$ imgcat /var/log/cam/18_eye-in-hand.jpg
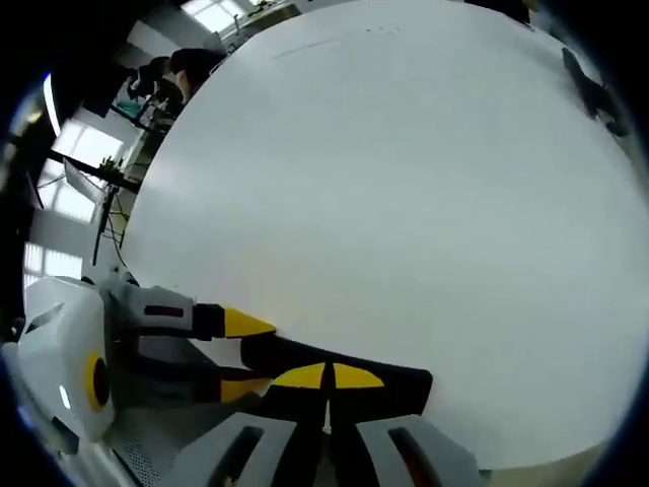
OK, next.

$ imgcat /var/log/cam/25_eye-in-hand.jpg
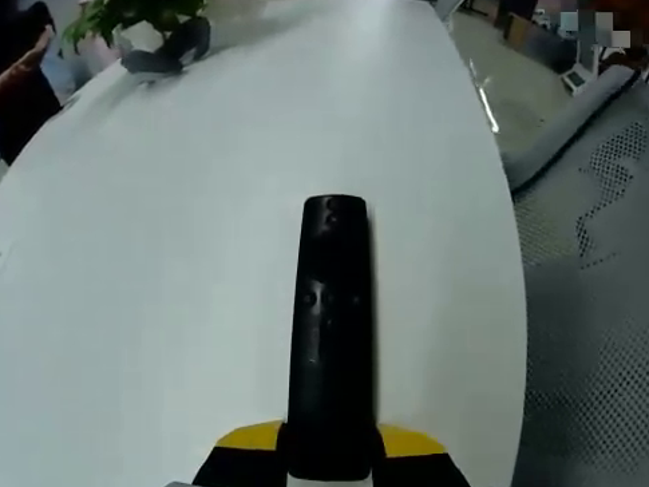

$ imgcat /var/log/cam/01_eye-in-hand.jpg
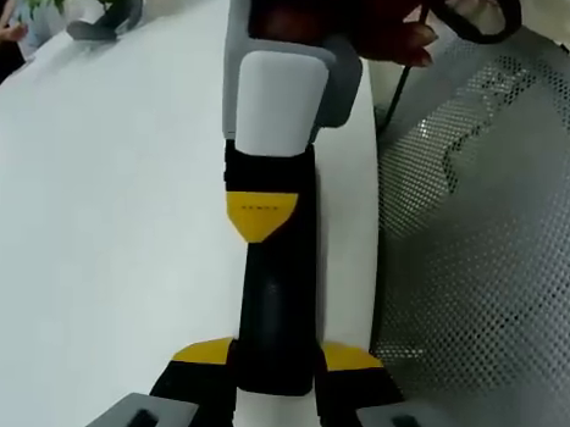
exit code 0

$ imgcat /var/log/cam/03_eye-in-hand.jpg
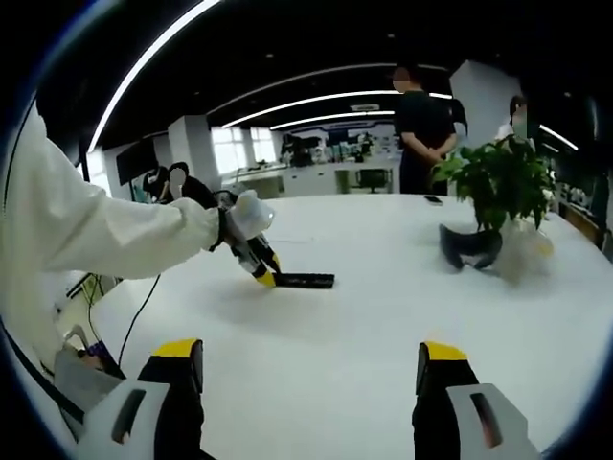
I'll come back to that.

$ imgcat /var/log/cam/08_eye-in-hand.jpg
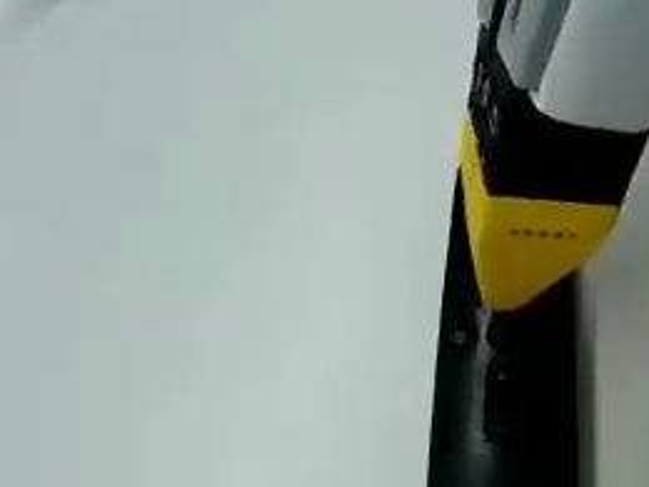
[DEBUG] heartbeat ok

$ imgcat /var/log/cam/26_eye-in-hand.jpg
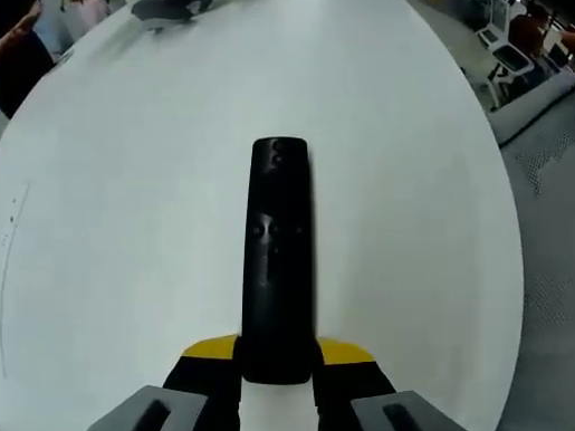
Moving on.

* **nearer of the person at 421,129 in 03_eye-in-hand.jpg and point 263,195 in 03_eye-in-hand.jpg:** the person at 421,129 in 03_eye-in-hand.jpg
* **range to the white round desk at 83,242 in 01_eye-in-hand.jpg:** 0.146 m
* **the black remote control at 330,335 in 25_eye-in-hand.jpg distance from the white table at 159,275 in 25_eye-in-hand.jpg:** 0.124 m
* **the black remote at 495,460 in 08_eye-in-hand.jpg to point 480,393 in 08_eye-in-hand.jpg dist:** 0.019 m
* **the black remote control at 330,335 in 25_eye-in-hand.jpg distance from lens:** 0.119 m
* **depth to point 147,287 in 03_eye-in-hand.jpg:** 0.483 m
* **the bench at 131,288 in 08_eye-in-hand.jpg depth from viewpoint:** 0.199 m
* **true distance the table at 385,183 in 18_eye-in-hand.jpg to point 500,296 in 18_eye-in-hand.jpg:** 0.122 m
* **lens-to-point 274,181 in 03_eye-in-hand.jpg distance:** 3.032 m
